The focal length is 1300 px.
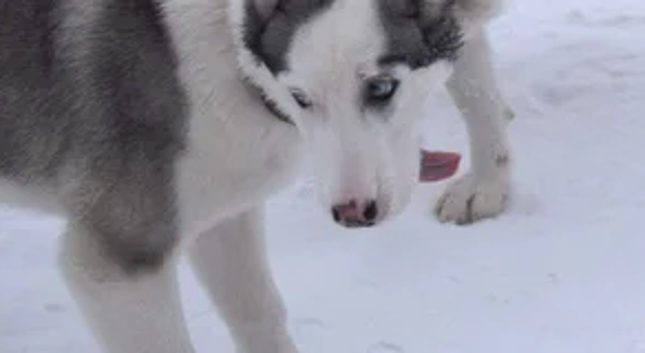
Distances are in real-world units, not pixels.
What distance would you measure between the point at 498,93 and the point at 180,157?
5.92 feet

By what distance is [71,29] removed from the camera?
3035 millimetres

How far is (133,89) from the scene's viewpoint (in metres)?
2.96

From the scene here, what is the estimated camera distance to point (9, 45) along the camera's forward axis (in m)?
3.03

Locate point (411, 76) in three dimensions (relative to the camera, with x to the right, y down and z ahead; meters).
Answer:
(0.18, -0.20, 2.58)

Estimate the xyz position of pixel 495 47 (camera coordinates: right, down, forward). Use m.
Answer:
(0.74, -0.55, 5.49)

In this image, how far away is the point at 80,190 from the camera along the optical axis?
300 centimetres

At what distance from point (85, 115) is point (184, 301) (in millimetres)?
1165

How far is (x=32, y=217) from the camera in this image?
452 centimetres

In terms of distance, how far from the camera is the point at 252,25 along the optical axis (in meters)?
2.71

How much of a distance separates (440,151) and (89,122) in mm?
2054

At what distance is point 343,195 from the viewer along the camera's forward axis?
100 inches

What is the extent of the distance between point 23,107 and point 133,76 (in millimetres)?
283

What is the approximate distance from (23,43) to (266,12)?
0.69 metres

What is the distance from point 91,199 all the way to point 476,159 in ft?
5.79

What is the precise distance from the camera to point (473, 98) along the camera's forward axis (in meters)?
4.36

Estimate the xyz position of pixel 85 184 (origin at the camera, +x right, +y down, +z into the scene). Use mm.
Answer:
(-540, 18, 2992)

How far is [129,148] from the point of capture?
116 inches
